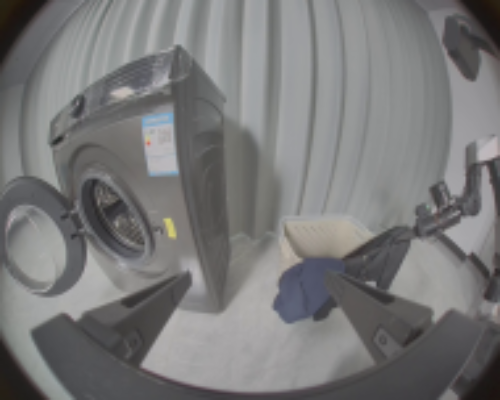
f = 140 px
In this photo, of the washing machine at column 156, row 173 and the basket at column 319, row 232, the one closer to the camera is the washing machine.
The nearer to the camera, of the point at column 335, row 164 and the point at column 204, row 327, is the point at column 204, row 327.
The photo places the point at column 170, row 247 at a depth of 327 mm.
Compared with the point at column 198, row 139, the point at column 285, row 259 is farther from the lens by 174 mm.
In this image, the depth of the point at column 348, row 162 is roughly 774 mm.
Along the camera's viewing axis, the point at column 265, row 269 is 752 mm out.
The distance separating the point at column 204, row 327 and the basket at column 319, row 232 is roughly 686 mm.
